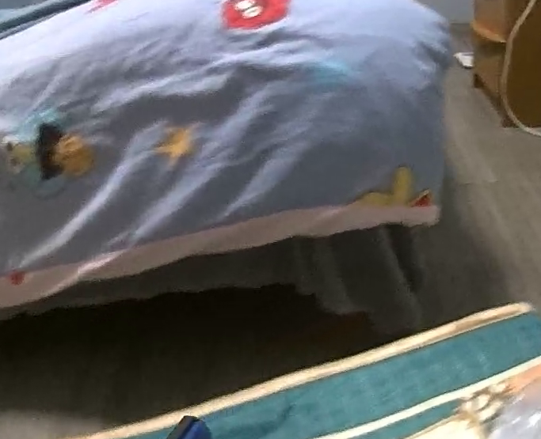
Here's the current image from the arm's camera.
When you look at this photo, can you tell me which of the two, the point at (58, 102) or the mat located at (280, 418), is positioned farther away from the camera that took it? Answer "unknown" if you can't see it.
Answer:
Between the point at (58, 102) and the mat located at (280, 418), the more distant from the lens is the point at (58, 102).
dist the point at (383, 118) to the point at (113, 356)?
Answer:
The Euclidean distance from the point at (383, 118) to the point at (113, 356) measures 24.1 inches.
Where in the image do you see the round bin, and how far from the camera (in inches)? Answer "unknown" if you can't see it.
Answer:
unknown
